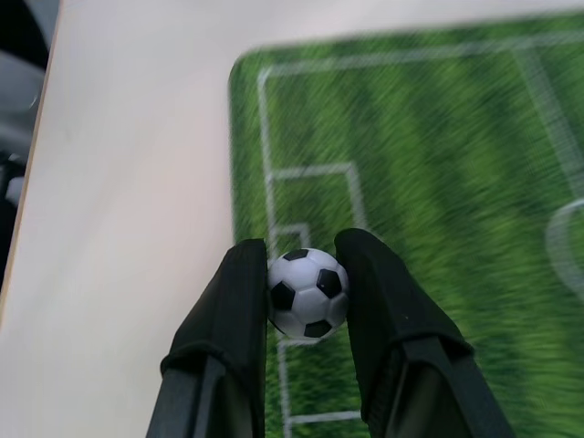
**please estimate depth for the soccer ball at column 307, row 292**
In this image, the depth of the soccer ball at column 307, row 292 is roughly 8.0 centimeters.

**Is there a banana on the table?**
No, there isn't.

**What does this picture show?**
A black two-fingered gripper holds a small black-and-white soccer ball over a green mat marked like a soccer field, on a pale tabletop.

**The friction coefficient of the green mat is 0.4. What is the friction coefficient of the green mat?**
The green mat's friction coefficient is 0.4.

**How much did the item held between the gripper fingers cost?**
Can't tell from the photo.

